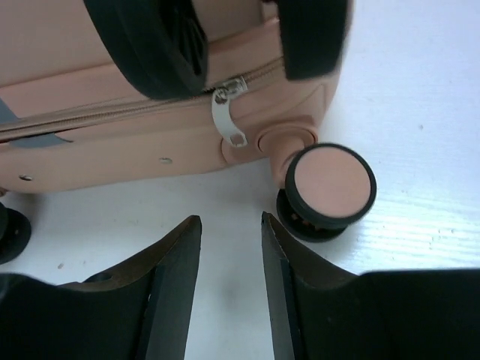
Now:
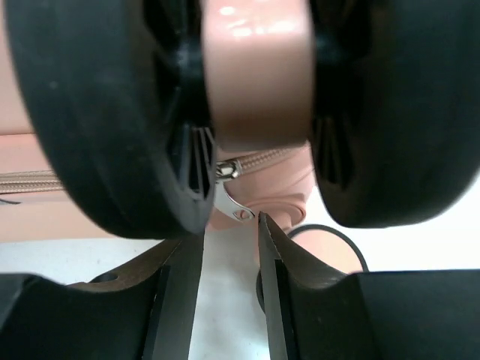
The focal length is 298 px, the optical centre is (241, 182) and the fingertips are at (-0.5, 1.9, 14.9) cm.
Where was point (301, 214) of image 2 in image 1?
[313, 137]
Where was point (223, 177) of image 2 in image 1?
[224, 100]
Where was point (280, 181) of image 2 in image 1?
[285, 100]
